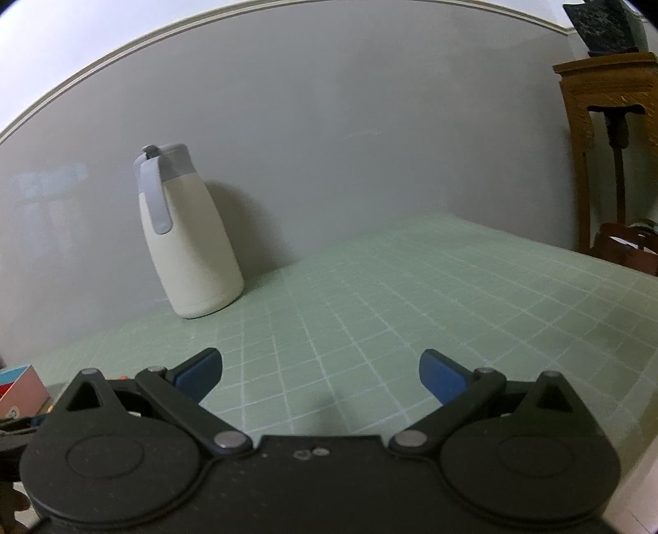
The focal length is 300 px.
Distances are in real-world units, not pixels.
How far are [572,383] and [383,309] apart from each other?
20.9 cm

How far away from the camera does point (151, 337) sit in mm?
426

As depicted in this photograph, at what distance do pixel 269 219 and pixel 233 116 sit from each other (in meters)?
0.21

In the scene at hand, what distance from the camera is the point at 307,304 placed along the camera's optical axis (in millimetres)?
390

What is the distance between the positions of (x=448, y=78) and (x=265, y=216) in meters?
0.51

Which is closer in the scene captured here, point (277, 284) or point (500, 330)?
point (500, 330)

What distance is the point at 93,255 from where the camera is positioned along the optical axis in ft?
1.63

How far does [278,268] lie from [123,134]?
414 mm

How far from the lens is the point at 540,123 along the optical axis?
1.957ft

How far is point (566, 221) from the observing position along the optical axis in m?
0.70

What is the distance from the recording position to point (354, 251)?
54.6 cm

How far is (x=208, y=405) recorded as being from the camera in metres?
0.24

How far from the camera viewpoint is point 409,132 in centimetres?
55.0

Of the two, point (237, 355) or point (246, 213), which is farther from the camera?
point (246, 213)

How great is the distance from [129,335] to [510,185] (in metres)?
0.89

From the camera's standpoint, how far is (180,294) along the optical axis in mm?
430

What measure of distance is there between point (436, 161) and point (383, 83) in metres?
0.20

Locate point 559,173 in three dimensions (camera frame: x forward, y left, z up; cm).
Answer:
(65.1, -69.5, 31.2)

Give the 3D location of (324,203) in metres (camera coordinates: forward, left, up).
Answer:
(0.562, -0.006, 0.144)

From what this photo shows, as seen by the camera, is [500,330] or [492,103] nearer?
[500,330]

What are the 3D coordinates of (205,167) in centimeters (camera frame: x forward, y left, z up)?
(50.2, 21.2, 20.5)

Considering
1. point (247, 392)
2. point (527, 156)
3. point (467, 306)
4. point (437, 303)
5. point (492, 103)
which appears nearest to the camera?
point (247, 392)

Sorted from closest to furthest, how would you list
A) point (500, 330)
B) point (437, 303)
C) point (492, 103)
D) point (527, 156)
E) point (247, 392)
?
point (500, 330), point (247, 392), point (437, 303), point (492, 103), point (527, 156)
